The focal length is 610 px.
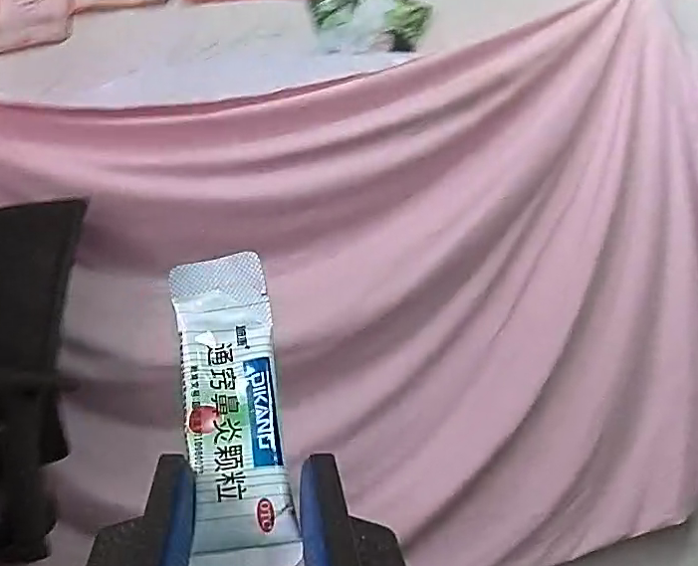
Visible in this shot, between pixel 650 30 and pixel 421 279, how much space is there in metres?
0.795

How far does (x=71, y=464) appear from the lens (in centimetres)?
97.5

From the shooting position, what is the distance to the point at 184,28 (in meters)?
1.158

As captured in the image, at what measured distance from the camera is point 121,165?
104.4 centimetres

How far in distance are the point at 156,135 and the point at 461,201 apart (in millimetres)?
565

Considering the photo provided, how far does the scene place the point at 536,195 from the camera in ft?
3.639

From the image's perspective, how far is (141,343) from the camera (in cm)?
102.0

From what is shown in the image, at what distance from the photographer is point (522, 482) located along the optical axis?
39.90 inches

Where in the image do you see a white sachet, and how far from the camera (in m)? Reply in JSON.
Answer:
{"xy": [238, 408], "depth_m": 0.130}

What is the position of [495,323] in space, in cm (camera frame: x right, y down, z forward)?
(26.4, 7.0, 107.8)

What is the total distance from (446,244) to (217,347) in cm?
95.6

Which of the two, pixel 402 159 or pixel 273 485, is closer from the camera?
pixel 273 485

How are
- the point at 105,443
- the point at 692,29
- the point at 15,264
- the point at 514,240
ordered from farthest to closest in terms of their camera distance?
the point at 692,29 → the point at 514,240 → the point at 105,443 → the point at 15,264

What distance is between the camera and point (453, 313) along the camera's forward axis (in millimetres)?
1074

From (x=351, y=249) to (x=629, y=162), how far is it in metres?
0.583

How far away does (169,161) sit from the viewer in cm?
105.3

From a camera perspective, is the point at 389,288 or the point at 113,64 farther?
the point at 113,64

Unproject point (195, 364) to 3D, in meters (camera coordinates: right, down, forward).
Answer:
(-0.035, 0.019, 0.136)
